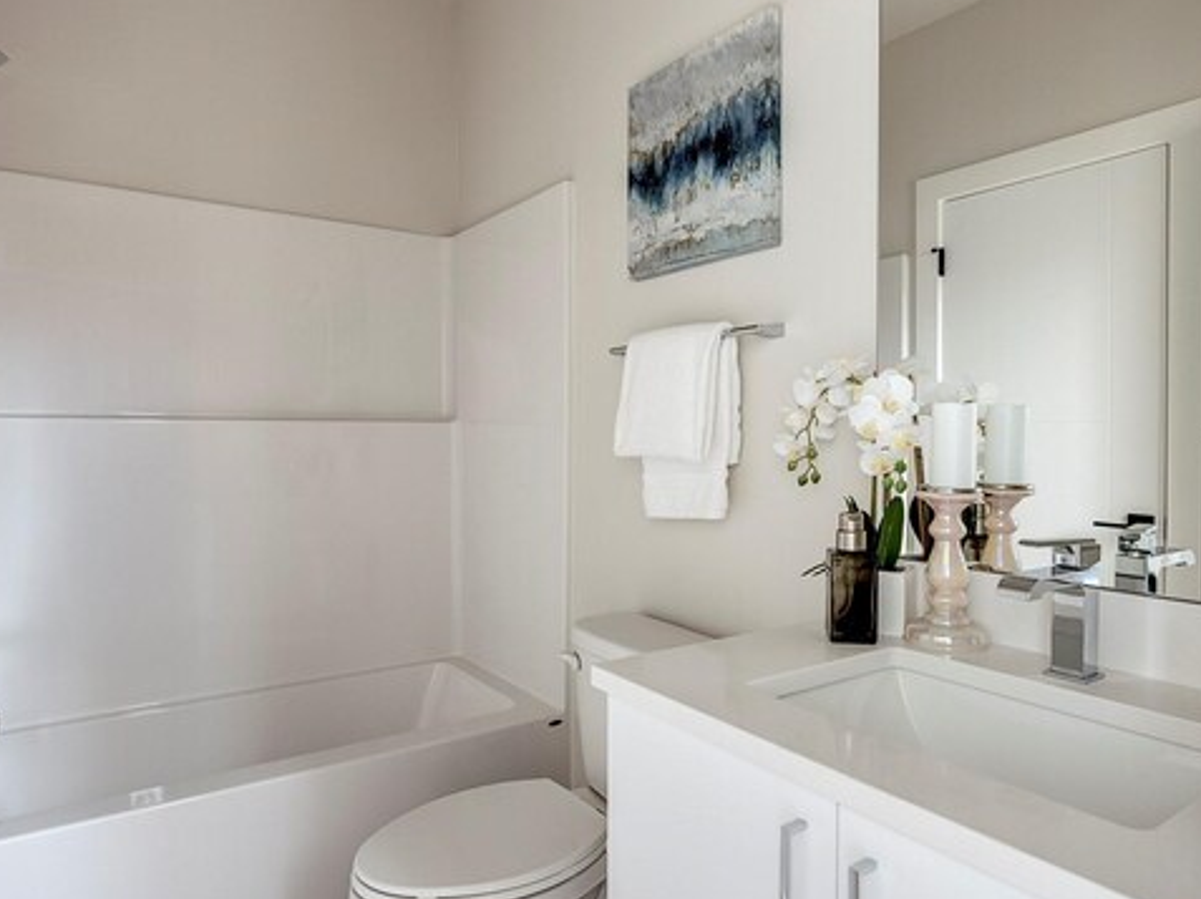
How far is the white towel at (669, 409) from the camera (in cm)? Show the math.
Edges: (676, 325), (676, 519)
Physical size: about 38.5 cm
Size in pixels = 519 - 325 = 194 px
Focal length: about 820 px
Distance from the camera = focal length * physical size / size in pixels = 820 * 38.5 / 194 = 162.7 cm
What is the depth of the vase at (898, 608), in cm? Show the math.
Edges: (903, 563), (903, 639)
Physical size: about 12.2 cm
Size in pixels = 639 - 563 = 76 px
Distance from the camera = focal length * physical size / size in pixels = 820 * 12.2 / 76 = 131.6 cm
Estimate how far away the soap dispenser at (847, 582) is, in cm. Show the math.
Edges: (851, 505), (851, 644)
Physical size: about 21.3 cm
Size in pixels = 644 - 505 = 139 px
Distance from the camera = focal length * physical size / size in pixels = 820 * 21.3 / 139 = 125.7 cm
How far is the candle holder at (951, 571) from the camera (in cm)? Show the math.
Edges: (946, 491), (946, 653)
Physical size: about 24.5 cm
Size in pixels = 653 - 491 = 162 px
Distance from the camera = focal length * physical size / size in pixels = 820 * 24.5 / 162 = 124.0 cm
